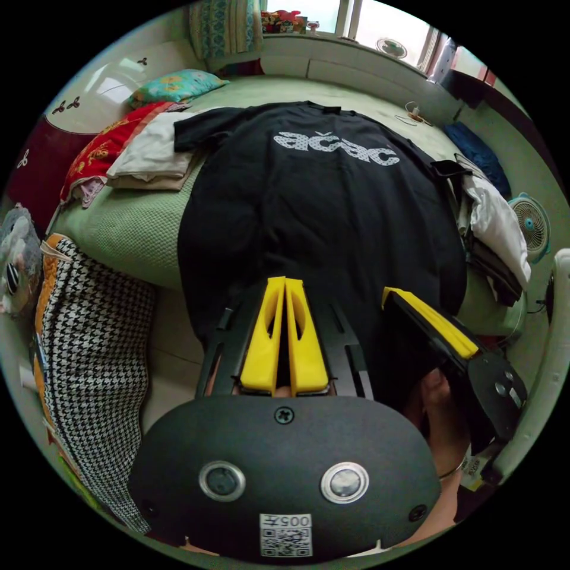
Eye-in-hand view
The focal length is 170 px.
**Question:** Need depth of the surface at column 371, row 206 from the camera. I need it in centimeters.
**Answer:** 25.6 cm from the camera.

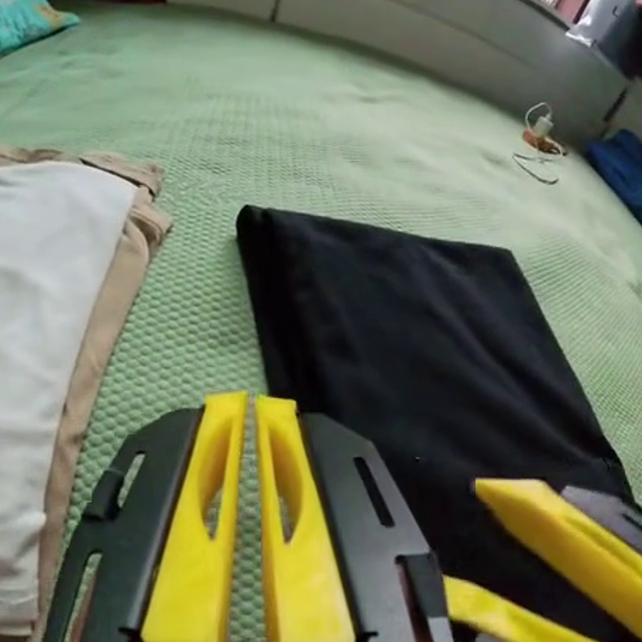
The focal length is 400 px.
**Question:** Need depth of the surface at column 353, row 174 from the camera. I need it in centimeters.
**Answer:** 48.2 cm from the camera.

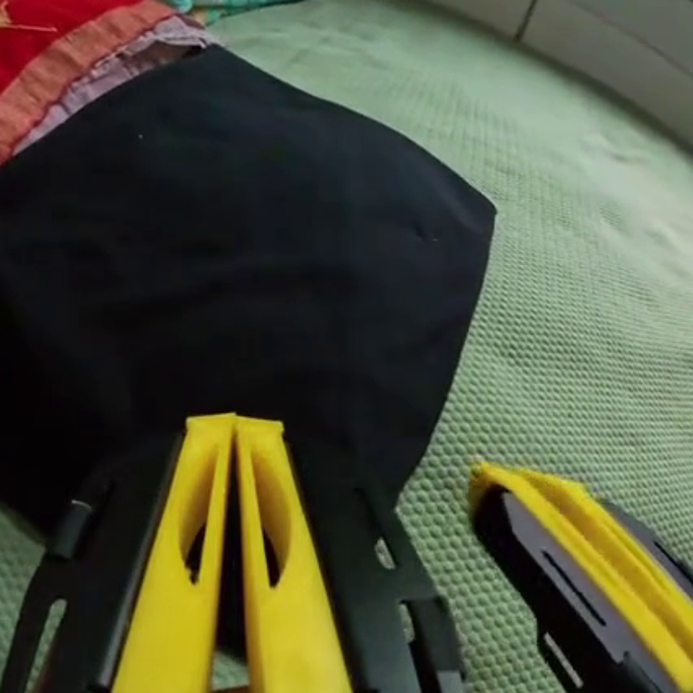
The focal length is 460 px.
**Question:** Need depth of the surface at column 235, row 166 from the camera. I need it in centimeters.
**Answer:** 28.9 cm from the camera.

